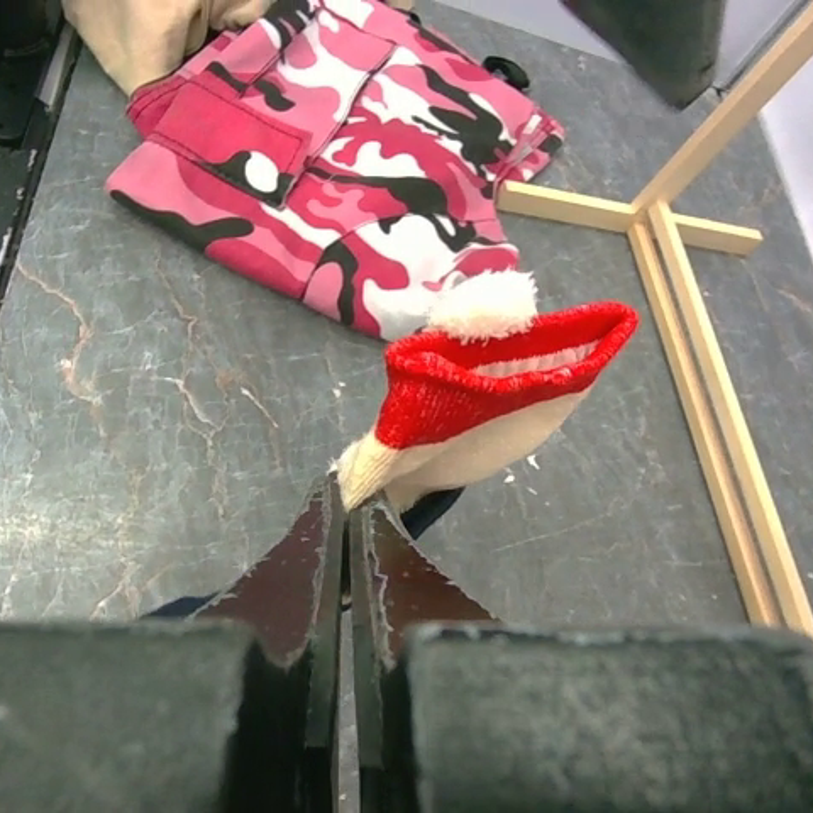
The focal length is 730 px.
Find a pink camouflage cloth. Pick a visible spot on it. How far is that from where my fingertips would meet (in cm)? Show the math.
Where the fingertips would meet: pixel (349, 491), depth: about 15.0 cm
Pink camouflage cloth: pixel (337, 136), depth: about 54.0 cm
Ahead = object depth - fingertip depth = 54.0 - 15.0 = 39.0 cm
Right of the fingertips: about -1.3 cm
Down from the fingertips: about -21.8 cm
Total distance = sqrt(ahead^2 + right^2 + down^2) = sqrt(39.0^2 + (-1.3)^2 + (-21.8)^2) = 44.7 cm
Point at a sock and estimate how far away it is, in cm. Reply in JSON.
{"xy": [493, 373], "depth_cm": 12.9}
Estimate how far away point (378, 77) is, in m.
0.573
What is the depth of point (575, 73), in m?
0.747
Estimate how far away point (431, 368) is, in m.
0.114
